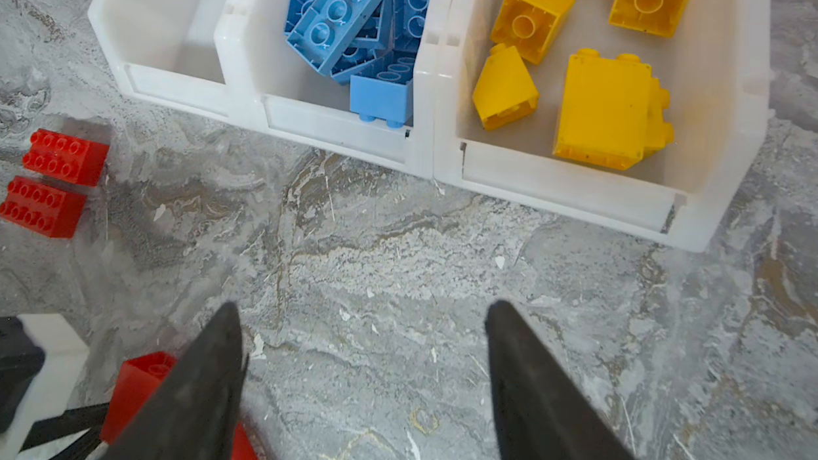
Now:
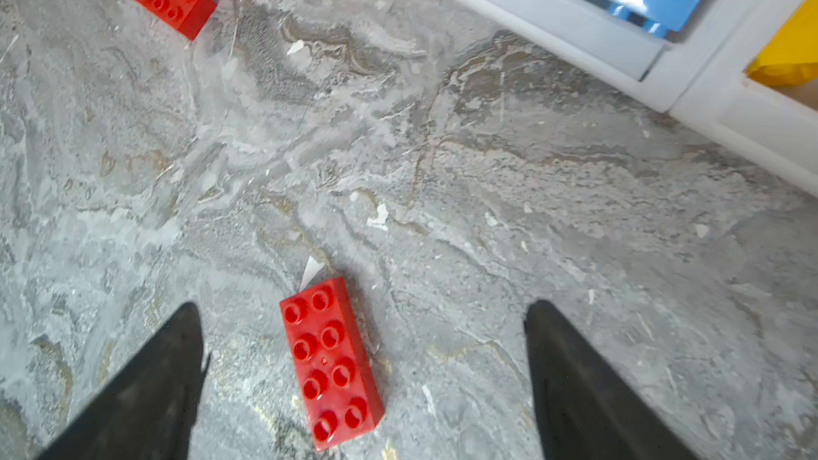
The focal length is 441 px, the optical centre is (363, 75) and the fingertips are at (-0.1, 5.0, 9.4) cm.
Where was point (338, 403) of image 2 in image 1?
out of view
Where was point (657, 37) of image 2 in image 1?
[398, 128]
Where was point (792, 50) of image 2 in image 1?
[498, 100]
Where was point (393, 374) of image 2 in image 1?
out of view
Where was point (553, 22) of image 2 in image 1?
[333, 134]
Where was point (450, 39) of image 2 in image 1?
[280, 161]
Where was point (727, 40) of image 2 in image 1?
[434, 121]
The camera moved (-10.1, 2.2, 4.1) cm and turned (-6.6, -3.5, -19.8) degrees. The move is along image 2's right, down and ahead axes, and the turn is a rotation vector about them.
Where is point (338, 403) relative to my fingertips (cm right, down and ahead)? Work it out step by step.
Same point in image 1: out of view, so can't triangulate
Depth ≈ 20.9 cm
Right of the camera ≈ -1.1 cm
Down from the camera ≈ 14.7 cm
Offset = (right, down, depth) − fingertips = (-1.1, 14.7, 20.9) − (-0.1, 5.0, 9.4) = (-1.0, 9.7, 11.5) cm
Would the fingertips close on that exact spot? no
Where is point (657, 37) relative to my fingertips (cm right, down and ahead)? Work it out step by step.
Same point in image 1: (398, 128)
Lens distortion: small
With the camera's turn undone = (398, 128) rotated by (6.6, 3.5, 19.8) degrees = (413, 91)
Parallax in x = 413 − 657 = -244 px
Pixels from centre = 413 − 363 = 50 px
Depth = (focal length × move right − pixels from centre × move ahead) ÷ parallax = (441 × (-10.1) − 50 × 4.1) ÷ (-244) = (-4454.1 − 205) ÷ (-244) = -4659.1 ÷ (-244) = 19.1 cm
Right of the camera ≈ 12.9 cm
Down from the camera ≈ -1.5 cm
Offset = (right, down, depth) − fingertips = (12.9, -1.5, 19.1) − (-0.1, 5.0, 9.4) = (13.0, -6.5, 9.7) cm
Would the fingertips close on that exact spot? no
